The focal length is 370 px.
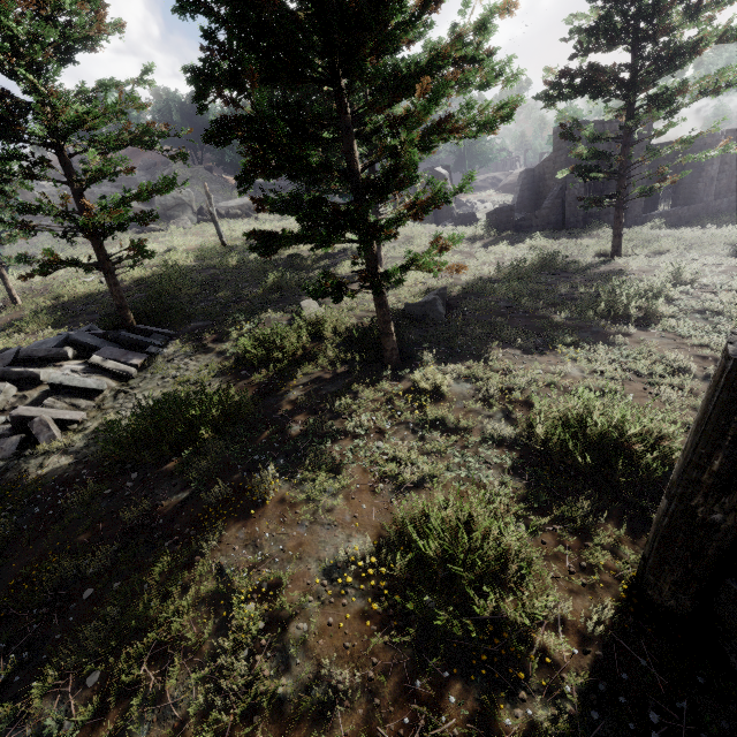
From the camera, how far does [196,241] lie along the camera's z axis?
1163 inches

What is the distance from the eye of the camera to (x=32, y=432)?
7363 millimetres

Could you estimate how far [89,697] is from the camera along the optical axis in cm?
358

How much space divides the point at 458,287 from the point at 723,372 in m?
11.2

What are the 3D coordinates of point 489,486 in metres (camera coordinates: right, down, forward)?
(1.68, 1.63, 5.09)

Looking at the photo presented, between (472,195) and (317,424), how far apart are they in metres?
47.2

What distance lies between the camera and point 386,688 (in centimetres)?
314

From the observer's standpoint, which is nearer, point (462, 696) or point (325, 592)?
point (462, 696)

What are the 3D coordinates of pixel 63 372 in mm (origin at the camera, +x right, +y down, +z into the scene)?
(-7562, 100, 9148)

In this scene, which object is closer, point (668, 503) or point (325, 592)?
point (668, 503)

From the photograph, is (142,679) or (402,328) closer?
(142,679)

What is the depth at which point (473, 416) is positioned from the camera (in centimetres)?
646

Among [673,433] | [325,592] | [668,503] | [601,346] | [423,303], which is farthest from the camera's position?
[423,303]

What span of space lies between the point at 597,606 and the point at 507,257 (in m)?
16.6

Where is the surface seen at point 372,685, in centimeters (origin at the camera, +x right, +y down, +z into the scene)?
(4, 276, 321)

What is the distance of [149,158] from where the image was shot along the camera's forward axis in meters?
71.3

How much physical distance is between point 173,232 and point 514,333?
34647 mm

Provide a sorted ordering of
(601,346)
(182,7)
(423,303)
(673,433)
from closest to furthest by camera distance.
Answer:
1. (182,7)
2. (673,433)
3. (601,346)
4. (423,303)

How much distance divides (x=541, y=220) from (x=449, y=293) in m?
14.8

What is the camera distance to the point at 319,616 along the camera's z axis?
375 cm

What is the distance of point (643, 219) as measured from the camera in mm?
25078

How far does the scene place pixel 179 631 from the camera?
3.89 meters

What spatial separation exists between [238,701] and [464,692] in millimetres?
2011
